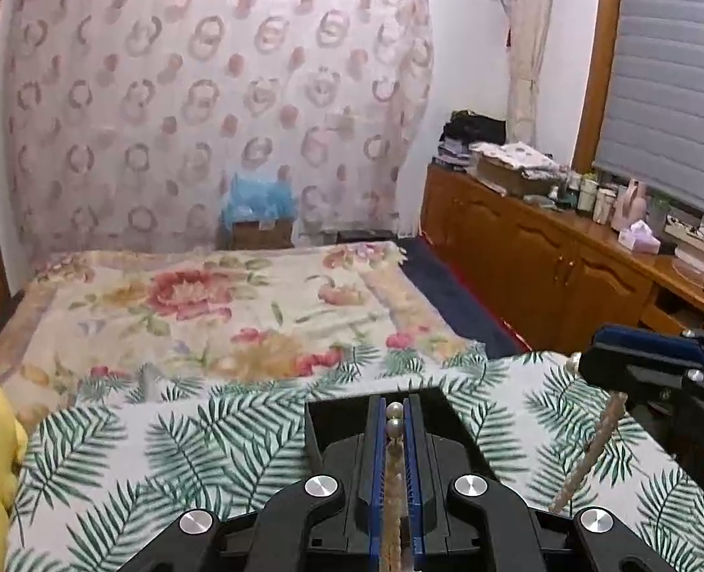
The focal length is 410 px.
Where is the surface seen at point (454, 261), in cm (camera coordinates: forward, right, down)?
(218.6, 56.6, -14.1)

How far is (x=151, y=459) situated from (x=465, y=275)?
77.08 inches

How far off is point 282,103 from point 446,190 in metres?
1.020

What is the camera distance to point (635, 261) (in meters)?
1.147

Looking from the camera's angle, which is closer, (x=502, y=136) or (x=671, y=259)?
(x=671, y=259)

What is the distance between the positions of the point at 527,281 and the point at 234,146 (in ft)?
5.154

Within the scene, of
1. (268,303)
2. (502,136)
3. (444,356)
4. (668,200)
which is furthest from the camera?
(502,136)

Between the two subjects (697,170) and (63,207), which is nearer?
(697,170)

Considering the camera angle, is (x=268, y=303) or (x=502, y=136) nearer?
(x=268, y=303)

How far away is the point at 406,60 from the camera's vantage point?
1.968 m

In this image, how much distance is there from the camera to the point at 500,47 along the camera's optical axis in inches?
82.51

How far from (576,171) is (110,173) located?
2370 millimetres

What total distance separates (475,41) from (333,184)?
4.098 ft

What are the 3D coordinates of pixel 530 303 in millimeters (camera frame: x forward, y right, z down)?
(1654, 780, 73)

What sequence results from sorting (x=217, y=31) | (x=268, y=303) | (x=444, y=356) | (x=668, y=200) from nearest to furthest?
(x=444, y=356) → (x=268, y=303) → (x=668, y=200) → (x=217, y=31)

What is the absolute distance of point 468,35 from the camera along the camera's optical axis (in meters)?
2.007

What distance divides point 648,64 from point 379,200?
1663 millimetres

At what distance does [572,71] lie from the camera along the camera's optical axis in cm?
169.6

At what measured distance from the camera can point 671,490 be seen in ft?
0.970

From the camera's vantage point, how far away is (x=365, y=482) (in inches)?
3.21

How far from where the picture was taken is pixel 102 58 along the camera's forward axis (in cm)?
145.1

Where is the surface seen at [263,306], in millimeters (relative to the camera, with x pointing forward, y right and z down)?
(1145, -257, 57)

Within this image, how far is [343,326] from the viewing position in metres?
1.076
